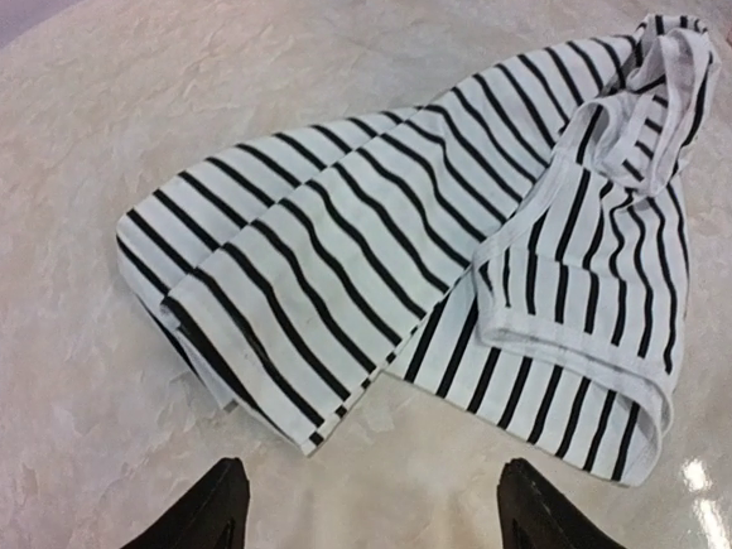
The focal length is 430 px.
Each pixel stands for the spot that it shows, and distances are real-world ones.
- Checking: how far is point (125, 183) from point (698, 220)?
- That's roughly 0.40 metres.
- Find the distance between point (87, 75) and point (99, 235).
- Roughly 0.17 metres.
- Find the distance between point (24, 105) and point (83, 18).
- They're about 0.12 metres apart.
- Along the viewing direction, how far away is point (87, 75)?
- Its depth is about 0.29 metres.
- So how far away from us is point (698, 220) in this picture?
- 0.24 metres, roughly.
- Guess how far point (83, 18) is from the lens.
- Approximately 0.33 metres.
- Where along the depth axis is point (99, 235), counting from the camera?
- 0.24 metres, roughly.
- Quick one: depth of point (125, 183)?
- 0.25 metres from the camera.
